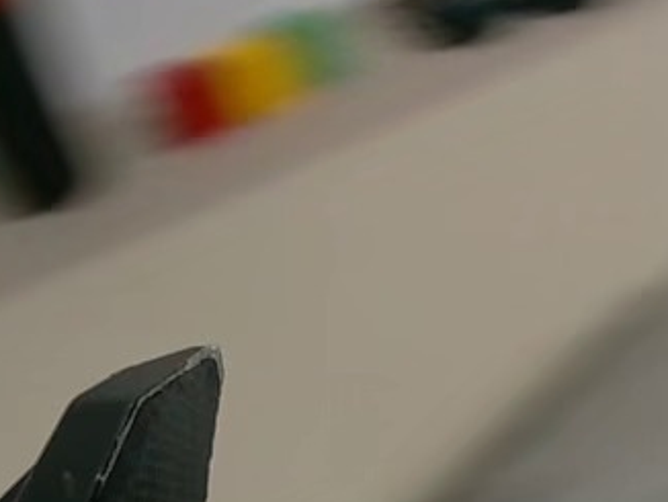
How far is the spot at pixel (7, 21) from me, looking through this camera (centimetres)? ~43 cm
Can you tell how much farther the camera is from the spot at pixel (25, 70) than from the spot at pixel (548, 431) (centimetres)? ~19 cm
need distance the spot at pixel (291, 58) to the spot at pixel (197, 500)
(in centimetres) ~47 cm
Pick the farther one: the spot at pixel (197, 500) or the spot at pixel (291, 58). The spot at pixel (291, 58)
How far into the scene is the spot at pixel (142, 384), counting from the camera (centimetres)? ~8 cm
Kindly provide the distance between the spot at pixel (548, 431) and the spot at pixel (7, 21). (in centimetres) ~34 cm
Give the depth of the spot at pixel (113, 488) relative to the camera. (in centimetres) ~7 cm
